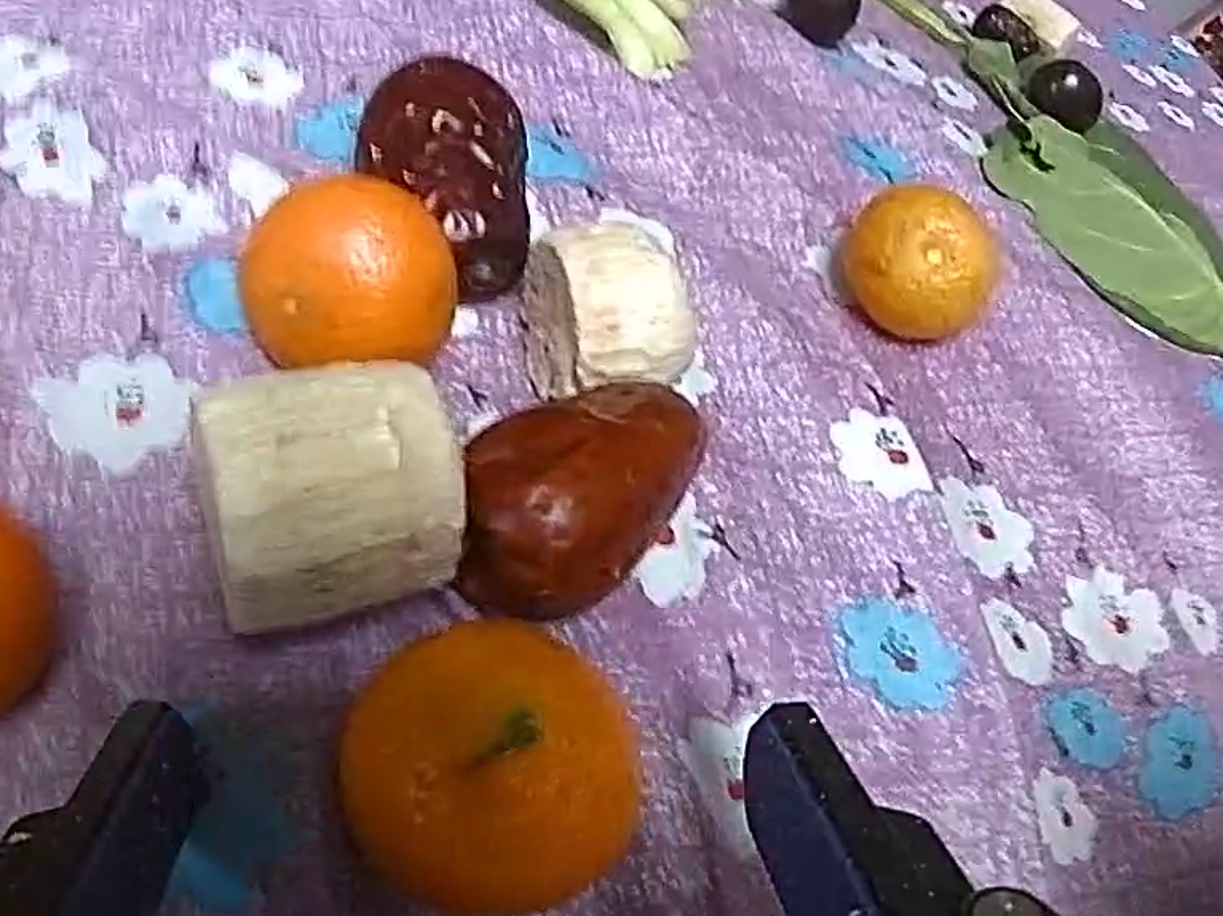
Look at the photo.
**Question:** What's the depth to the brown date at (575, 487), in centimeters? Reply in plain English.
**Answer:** The distance between the lens and the brown date at (575, 487) is 12.8 centimeters.

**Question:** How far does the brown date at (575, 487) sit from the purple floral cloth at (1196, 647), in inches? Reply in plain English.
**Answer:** Going straight from the purple floral cloth at (1196, 647) to the brown date at (575, 487) covers 6.2 inches.

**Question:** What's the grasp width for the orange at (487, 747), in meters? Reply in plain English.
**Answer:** The span of the orange at (487, 747) from edge to edge is 0.034 meters.

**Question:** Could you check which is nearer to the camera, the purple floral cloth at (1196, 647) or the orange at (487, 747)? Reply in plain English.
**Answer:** Between the orange at (487, 747) and the purple floral cloth at (1196, 647), the nearer to the camera turns out to be the orange.

